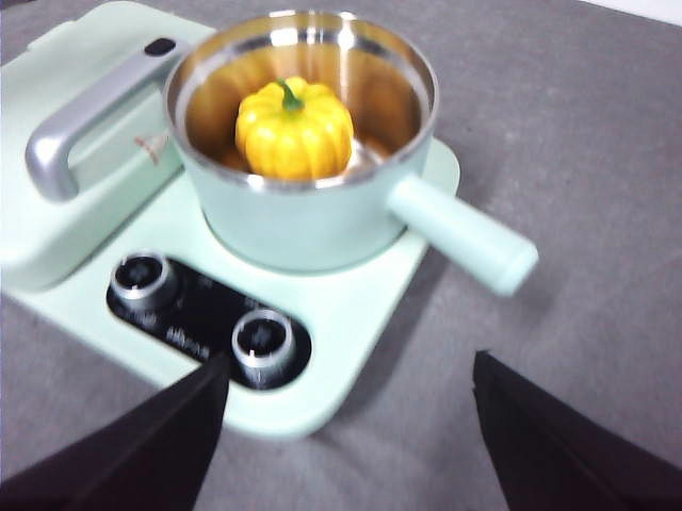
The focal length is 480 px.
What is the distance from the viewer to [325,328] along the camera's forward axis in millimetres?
286

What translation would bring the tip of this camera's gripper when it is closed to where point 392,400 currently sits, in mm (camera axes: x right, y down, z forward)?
(27, 67, 194)

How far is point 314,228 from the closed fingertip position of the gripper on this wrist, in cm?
15.2

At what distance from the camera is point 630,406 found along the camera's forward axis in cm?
31.7

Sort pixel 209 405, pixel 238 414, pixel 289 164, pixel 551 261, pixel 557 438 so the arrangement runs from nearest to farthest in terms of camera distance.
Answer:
pixel 557 438 < pixel 209 405 < pixel 238 414 < pixel 289 164 < pixel 551 261

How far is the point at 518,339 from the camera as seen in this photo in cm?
34.4

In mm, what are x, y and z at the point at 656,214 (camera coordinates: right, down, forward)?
(261, -34, 411)

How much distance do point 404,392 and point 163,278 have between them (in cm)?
17.0

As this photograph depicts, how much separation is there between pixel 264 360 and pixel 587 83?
45.9 centimetres

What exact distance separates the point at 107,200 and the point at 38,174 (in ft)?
0.130

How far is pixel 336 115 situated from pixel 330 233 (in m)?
0.094

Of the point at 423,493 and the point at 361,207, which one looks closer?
the point at 361,207

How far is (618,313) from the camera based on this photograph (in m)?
0.357

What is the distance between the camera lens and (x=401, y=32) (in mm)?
564

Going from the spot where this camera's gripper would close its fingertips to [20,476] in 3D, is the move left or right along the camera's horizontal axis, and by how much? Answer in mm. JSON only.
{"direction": "left", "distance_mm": 50}

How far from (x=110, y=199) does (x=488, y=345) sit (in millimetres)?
272

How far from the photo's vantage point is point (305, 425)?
254 mm

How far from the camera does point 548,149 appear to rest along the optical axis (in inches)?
17.89

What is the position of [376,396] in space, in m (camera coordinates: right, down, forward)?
(0.018, 0.095, 0.319)

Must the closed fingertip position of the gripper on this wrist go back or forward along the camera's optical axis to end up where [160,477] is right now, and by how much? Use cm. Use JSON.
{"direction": "back", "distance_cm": 3.6}

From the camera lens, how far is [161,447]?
3.43 inches

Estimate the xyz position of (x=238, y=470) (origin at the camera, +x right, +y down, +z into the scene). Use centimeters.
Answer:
(-6.7, 13.1, 29.2)

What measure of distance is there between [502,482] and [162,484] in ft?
0.227

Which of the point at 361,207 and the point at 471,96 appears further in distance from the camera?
the point at 471,96

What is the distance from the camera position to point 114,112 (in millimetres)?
329

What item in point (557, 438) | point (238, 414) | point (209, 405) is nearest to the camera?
point (557, 438)

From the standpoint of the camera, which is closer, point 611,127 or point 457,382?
point 457,382
